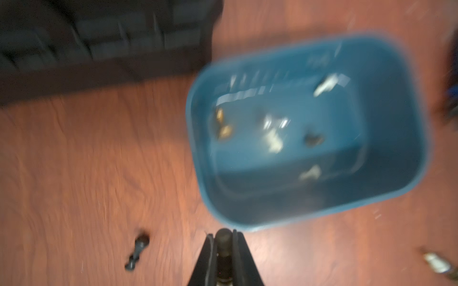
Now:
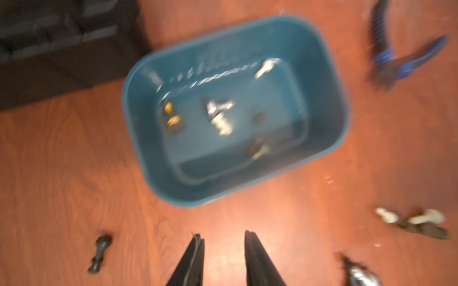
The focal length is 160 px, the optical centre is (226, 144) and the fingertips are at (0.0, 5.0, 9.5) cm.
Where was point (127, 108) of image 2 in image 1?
[190, 114]
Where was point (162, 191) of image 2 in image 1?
[209, 201]
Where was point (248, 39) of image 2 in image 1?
[319, 55]
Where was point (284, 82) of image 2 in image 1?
[345, 103]
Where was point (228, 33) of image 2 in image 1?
[300, 49]
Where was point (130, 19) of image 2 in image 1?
[210, 25]
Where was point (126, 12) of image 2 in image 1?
[210, 21]
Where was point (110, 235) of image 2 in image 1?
[148, 235]
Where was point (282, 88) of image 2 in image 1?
[341, 109]
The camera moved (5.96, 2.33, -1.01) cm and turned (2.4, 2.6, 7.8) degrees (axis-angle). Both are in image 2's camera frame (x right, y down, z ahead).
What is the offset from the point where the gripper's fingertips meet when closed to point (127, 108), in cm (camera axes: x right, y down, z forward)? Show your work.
In image 1: (190, 114)
Lens distortion: small
Without the rotation = (190, 114) rotated by (-2.4, -2.6, -7.8) degrees = (179, 126)
Parallax in x = 179 - 127 = 52 px
Pixels from centre = 179 - 226 = -47 px
Depth = (focal length * move right - pixels from centre * move ahead) / parallax = (160 * 5.96 - (-47) * (-1.01)) / 52 = (953.6 - 47.47) / 52 = 906.13 / 52 = 17.4 cm
Right of the camera ~ -10.7 cm
Down from the camera ~ -3.7 cm
From the fingertips = (right, down, depth) - fingertips = (-10.7, -3.7, 17.4) - (0.0, 5.0, 9.5) = (-10.7, -8.7, 7.9) cm
Would the fingertips close on that exact spot? no
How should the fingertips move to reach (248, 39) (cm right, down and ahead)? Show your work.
In image 1: (319, 55)
Lens distortion: small
Without the rotation = (319, 55) rotated by (-2.4, -2.6, -7.8) degrees = (296, 55)
Parallax in x = 296 - 248 = 48 px
Pixels from centre = 296 - 226 = 70 px
Depth = (focal length * move right - pixels from centre * move ahead) / parallax = (160 * 5.96 - 70 * (-1.01)) / 48 = (953.6 - (-70.7)) / 48 = 1024.3 / 48 = 21.3 cm
Right of the camera ~ 3.0 cm
Down from the camera ~ -13.2 cm
From the fingertips = (right, down, depth) - fingertips = (3.0, -13.2, 21.3) - (0.0, 5.0, 9.5) = (3.0, -18.2, 11.8) cm
Would the fingertips close on that exact spot? no
